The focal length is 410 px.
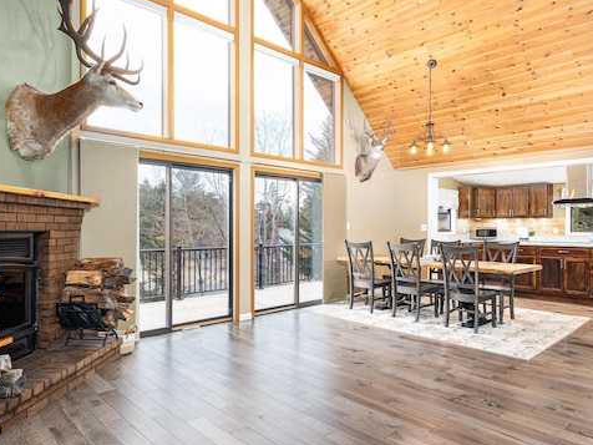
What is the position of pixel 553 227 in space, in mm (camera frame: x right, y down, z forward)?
(5631, 110, 8856)

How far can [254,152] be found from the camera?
18.3 ft

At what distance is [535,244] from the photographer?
6.82m

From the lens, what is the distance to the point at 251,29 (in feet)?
18.3

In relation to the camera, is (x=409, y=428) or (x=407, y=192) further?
(x=407, y=192)

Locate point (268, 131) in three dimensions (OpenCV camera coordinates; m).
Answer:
(-0.40, -1.31, 5.93)

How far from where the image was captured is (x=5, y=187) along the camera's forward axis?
2740 millimetres

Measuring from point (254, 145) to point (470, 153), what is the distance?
146 inches

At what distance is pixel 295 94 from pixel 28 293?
4.49m

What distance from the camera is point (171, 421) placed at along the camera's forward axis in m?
2.53

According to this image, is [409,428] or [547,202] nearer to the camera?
[409,428]

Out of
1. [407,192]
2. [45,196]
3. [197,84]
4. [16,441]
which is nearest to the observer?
[16,441]

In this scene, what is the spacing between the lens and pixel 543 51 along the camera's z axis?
497 centimetres

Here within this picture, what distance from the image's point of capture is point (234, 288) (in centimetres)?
531

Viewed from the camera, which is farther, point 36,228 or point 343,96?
point 343,96

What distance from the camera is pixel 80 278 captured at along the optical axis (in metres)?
3.58

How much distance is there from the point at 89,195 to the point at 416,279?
394cm

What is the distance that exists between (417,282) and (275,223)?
216 centimetres

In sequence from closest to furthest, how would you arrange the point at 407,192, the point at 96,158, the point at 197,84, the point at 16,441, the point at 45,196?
the point at 16,441 → the point at 45,196 → the point at 96,158 → the point at 197,84 → the point at 407,192

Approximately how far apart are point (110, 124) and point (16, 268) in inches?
72.9

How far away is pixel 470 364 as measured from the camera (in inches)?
139

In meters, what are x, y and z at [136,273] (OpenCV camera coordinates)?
(-1.71, 0.55, 4.40)

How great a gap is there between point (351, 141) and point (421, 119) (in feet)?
3.90
